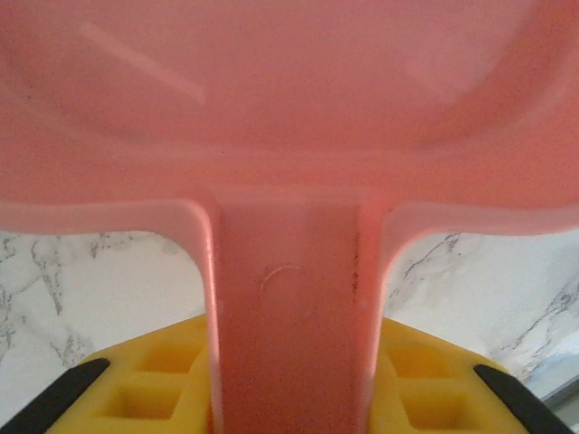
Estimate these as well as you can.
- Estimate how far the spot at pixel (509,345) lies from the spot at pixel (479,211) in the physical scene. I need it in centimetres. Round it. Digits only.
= 12
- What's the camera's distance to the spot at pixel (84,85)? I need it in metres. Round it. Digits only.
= 0.08
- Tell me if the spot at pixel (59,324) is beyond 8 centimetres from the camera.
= Yes
